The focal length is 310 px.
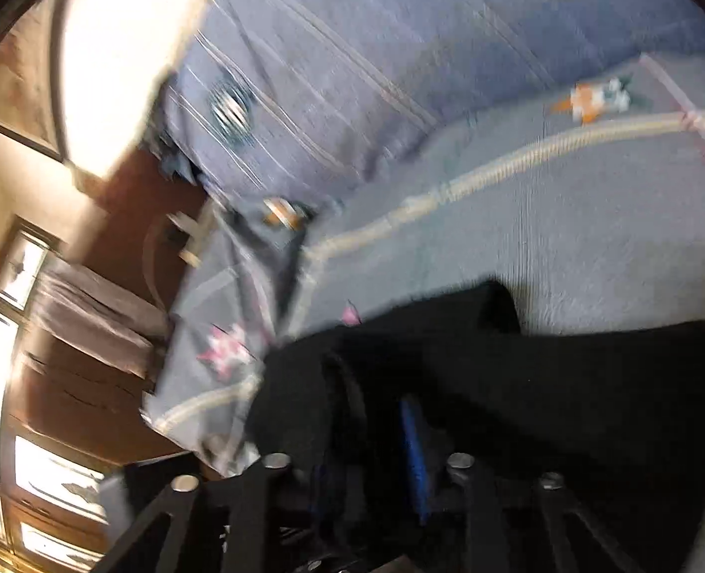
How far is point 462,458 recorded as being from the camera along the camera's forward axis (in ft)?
0.24

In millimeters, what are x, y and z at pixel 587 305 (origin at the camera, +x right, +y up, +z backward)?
(115, -6, -119)

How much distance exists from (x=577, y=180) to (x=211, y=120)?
59.6 centimetres

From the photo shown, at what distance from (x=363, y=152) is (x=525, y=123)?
0.25m

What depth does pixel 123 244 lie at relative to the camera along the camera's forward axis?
0.58 metres

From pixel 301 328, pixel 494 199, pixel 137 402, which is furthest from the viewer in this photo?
pixel 137 402

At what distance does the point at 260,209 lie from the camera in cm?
56.8

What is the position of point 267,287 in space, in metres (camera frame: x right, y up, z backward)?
(-0.132, 0.000, -0.469)

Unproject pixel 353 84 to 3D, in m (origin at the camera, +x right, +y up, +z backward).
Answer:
(0.000, 0.266, -0.342)

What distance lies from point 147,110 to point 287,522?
885 mm

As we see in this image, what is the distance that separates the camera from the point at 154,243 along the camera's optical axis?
61.9cm

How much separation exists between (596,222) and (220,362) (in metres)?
0.48

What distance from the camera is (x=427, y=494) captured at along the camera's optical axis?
6.3 centimetres

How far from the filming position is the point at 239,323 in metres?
0.46

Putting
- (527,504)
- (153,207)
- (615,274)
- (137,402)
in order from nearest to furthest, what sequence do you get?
(527,504) < (615,274) < (137,402) < (153,207)

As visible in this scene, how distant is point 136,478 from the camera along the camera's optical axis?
0.11m

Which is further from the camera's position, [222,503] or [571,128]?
[571,128]

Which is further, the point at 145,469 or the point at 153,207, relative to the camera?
the point at 153,207

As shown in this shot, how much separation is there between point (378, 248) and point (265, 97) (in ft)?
1.08

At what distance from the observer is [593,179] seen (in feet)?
0.47

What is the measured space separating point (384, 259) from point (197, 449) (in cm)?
40.3

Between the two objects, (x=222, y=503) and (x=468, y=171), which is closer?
(x=222, y=503)

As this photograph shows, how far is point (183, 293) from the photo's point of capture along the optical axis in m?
0.60
